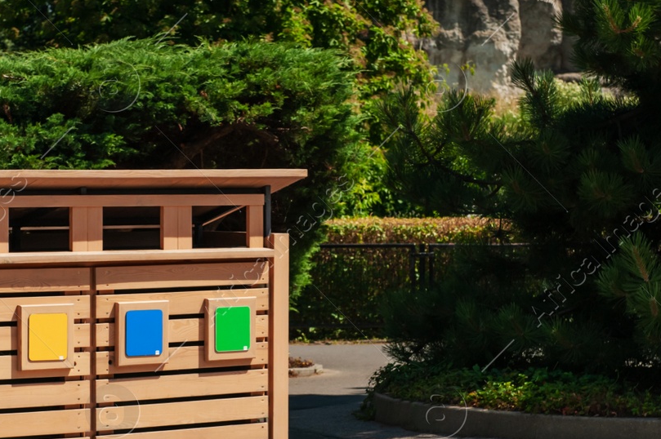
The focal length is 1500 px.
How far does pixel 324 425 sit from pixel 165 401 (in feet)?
13.9

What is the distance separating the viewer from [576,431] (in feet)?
39.4

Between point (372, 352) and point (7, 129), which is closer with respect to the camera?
point (7, 129)

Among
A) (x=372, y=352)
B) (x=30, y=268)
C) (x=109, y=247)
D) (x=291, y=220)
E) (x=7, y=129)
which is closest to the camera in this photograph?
(x=30, y=268)

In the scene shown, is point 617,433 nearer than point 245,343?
No

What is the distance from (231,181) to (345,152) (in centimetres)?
729

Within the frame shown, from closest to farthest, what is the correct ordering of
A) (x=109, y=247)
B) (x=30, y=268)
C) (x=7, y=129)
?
(x=30, y=268), (x=109, y=247), (x=7, y=129)

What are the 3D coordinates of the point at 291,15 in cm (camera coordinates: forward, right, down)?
(2398, -63, -325)

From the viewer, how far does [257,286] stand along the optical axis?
32.5ft

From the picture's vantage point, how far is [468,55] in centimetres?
4113

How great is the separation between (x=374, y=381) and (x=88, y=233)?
18.5 feet

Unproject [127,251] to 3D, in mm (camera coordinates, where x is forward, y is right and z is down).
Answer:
(9333, -1263, 201)

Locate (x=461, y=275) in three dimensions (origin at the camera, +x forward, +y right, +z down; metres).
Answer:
(14.28, 1.24, 0.53)

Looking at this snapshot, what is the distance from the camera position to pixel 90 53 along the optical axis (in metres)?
15.5

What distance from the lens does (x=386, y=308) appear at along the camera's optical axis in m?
14.3

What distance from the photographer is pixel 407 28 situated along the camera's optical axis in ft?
90.9

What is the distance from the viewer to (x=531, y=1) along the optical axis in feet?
138

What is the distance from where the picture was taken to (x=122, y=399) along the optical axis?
30.6ft

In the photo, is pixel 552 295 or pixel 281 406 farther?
pixel 552 295

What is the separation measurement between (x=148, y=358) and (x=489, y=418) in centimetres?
400

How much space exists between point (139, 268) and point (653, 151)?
513cm

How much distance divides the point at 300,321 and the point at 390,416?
1004 cm

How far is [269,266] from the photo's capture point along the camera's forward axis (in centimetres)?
994
